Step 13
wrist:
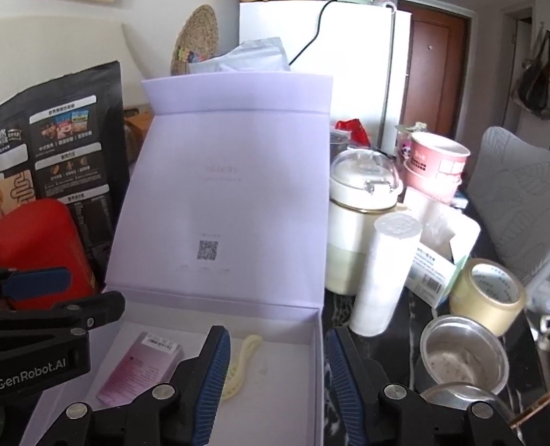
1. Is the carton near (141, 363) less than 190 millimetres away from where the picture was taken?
no
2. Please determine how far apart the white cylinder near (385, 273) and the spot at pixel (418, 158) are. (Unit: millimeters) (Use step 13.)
182 millimetres
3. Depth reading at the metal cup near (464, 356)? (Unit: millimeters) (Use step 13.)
248 millimetres
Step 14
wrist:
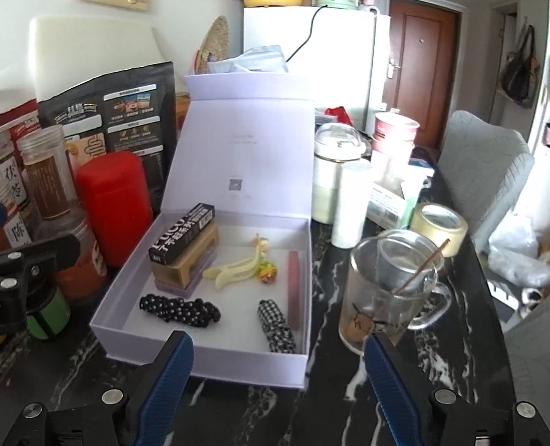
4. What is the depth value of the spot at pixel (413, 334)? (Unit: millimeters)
317 millimetres
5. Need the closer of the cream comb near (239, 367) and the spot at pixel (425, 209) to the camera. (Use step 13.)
the cream comb near (239, 367)
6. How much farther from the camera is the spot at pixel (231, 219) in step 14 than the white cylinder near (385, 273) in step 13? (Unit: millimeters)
172 millimetres
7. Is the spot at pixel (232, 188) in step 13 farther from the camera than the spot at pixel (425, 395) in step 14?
yes
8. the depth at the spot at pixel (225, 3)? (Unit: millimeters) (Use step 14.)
890 millimetres
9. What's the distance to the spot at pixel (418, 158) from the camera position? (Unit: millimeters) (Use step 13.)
350 millimetres
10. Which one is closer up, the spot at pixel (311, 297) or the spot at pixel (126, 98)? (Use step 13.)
the spot at pixel (311, 297)
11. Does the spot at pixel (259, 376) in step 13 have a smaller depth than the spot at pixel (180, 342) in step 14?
no
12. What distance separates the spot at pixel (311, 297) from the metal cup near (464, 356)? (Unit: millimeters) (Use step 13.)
181 millimetres
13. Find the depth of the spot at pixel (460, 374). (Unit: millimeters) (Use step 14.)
263 millimetres
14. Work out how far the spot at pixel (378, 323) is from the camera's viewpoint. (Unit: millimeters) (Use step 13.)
289 millimetres
